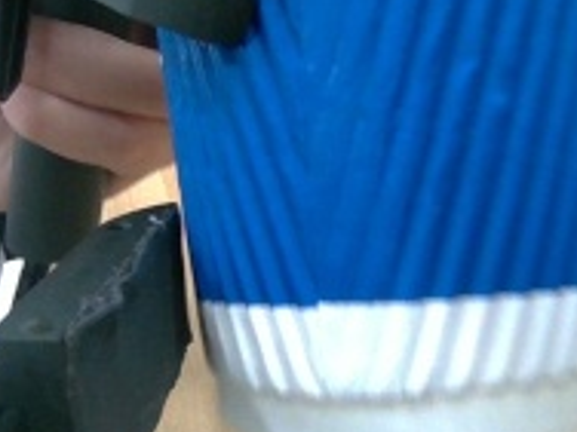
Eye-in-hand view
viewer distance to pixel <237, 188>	6.2 cm
